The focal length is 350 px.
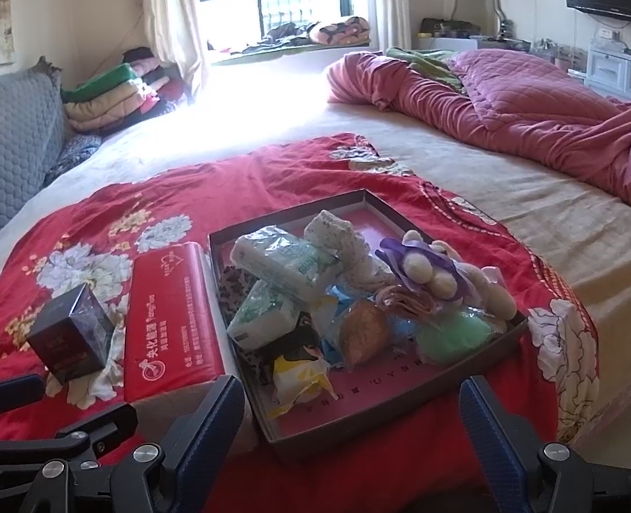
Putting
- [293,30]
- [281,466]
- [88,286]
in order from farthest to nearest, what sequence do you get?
[293,30], [88,286], [281,466]

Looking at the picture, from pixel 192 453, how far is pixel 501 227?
431 millimetres

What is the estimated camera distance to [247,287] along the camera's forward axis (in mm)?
308

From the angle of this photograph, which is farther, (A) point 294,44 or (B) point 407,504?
(A) point 294,44

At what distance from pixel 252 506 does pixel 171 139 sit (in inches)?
47.26

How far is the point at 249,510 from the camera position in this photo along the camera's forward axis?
19.4 centimetres

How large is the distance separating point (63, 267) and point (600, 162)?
100.1 cm

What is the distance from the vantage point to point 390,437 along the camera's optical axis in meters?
0.222

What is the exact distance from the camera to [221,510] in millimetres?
195

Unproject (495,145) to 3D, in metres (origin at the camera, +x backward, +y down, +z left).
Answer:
(-0.669, -0.247, -0.378)

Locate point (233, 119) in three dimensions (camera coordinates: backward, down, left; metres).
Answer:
(-1.191, -0.491, 0.300)

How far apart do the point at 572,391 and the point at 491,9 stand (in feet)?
11.902

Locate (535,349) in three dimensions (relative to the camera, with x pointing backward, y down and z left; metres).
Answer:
(-0.250, 0.076, -0.183)

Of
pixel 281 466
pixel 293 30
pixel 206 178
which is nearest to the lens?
pixel 281 466

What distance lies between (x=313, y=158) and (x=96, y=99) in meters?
1.662

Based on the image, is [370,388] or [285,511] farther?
[370,388]

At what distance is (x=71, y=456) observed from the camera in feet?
0.309

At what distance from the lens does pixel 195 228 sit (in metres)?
0.532

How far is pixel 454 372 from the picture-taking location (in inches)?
9.11

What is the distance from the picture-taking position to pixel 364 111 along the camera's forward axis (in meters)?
1.058

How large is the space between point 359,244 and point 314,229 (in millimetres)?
41

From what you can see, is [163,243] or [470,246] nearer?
[470,246]

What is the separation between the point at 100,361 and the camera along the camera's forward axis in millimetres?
319
